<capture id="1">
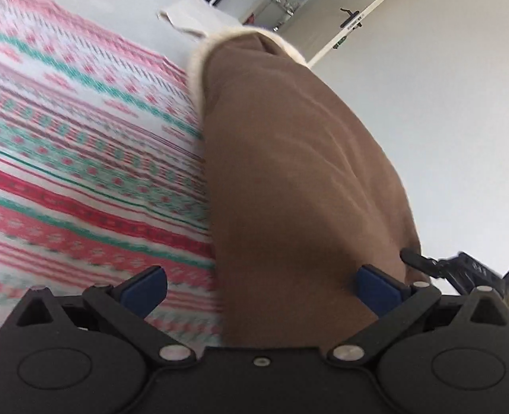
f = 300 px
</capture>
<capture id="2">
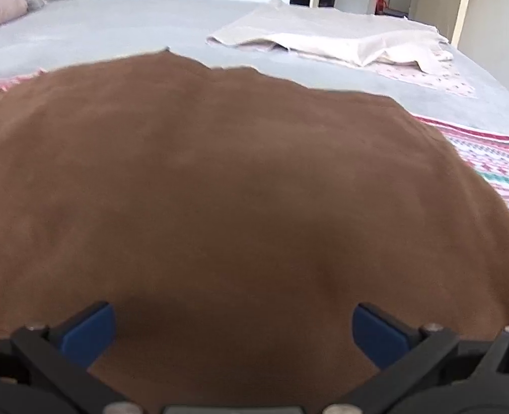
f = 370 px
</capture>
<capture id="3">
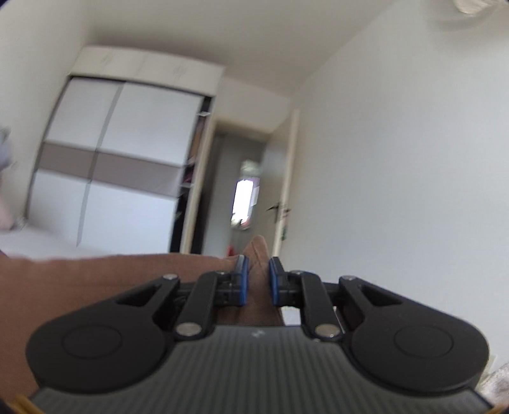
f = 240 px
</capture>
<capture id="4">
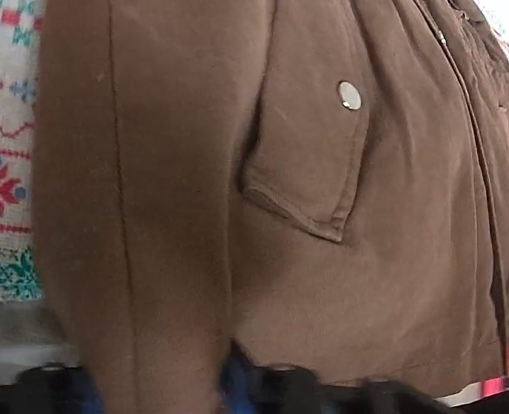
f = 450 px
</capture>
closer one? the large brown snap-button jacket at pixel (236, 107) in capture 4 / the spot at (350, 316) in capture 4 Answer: the large brown snap-button jacket at pixel (236, 107) in capture 4
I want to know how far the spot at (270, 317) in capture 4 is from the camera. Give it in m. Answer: 0.15 metres
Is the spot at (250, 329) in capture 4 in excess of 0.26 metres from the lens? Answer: no
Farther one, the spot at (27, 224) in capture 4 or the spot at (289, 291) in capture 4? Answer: the spot at (289, 291) in capture 4
